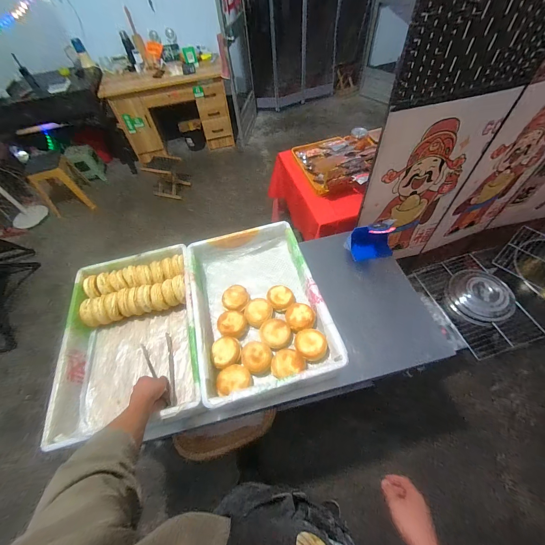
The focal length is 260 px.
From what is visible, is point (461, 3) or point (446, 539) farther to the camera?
point (446, 539)

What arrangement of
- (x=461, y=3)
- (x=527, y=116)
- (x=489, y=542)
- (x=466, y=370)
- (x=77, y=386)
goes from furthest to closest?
(x=466, y=370) > (x=489, y=542) > (x=527, y=116) > (x=77, y=386) > (x=461, y=3)

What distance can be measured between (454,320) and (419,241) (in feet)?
1.547

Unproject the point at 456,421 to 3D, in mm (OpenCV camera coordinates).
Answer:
(1145, 927, 1604)

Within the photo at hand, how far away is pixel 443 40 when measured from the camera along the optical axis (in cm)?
72.3

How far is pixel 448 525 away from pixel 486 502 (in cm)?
23.1

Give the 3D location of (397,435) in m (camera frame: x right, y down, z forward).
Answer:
(0.752, 0.980, 1.552)

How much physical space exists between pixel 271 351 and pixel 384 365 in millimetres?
369

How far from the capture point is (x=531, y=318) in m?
1.322

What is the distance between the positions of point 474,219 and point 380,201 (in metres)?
0.842

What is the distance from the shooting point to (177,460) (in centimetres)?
145.8

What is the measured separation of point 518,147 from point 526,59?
1.520ft

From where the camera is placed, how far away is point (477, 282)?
1441mm

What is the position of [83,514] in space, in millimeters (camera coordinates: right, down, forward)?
(-200, 255, 273)

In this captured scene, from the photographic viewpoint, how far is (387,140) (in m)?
0.918

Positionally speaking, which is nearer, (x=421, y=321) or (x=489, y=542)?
(x=421, y=321)

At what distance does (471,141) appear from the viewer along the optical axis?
1022mm

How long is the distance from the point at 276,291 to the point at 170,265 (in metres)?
0.415

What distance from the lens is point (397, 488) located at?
1.896ft

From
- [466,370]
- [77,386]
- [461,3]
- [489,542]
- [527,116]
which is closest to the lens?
[461,3]

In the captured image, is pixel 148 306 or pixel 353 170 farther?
pixel 353 170

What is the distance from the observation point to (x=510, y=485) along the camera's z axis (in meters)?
1.320

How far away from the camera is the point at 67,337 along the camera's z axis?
2.751 feet
